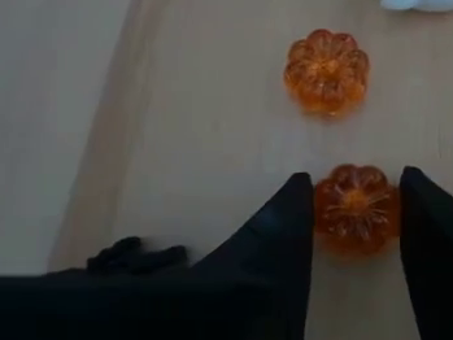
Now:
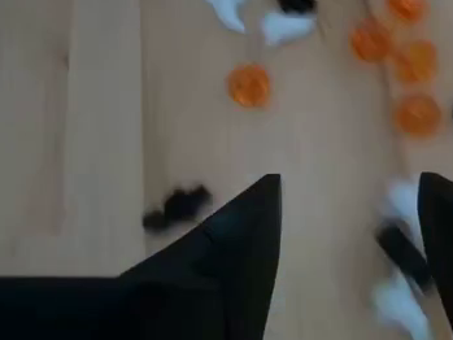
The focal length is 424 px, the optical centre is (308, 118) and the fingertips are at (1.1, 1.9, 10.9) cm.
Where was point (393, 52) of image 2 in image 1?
out of view
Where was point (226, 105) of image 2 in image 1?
[272, 93]
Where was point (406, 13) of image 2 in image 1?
out of view
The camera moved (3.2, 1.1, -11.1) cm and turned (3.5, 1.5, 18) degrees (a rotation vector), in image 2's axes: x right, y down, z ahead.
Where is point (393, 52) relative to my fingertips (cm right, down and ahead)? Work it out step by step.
Same point in image 1: out of view, so can't triangulate
Depth ≈ 23.0 cm
Right of the camera = (x − centre x) × depth / focal length = (393 − 308) × 23.0 / 424 = 4.6 cm
Down from the camera = (y − centre y) × depth / focal length = (52 − 118) × 23.0 / 424 = -3.6 cm
Offset = (right, down, depth) − fingertips = (4.6, -3.6, 23.0) − (1.1, 1.9, 10.9) = (3.5, -5.5, 12.1) cm
Between the fingers? no
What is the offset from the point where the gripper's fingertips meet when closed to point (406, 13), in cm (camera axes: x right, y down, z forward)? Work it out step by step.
Same point in image 1: out of view, so can't triangulate
Depth ≈ 23.6 cm
Right of the camera = (x − centre x) × depth / focal length = (406 − 308) × 23.6 / 424 = 5.5 cm
Down from the camera = (y − centre y) × depth / focal length = (13 − 118) × 23.6 / 424 = -5.8 cm
Offset = (right, down, depth) − fingertips = (5.5, -5.8, 23.6) − (1.1, 1.9, 10.9) = (4.4, -7.7, 12.7) cm
Between the fingers? no
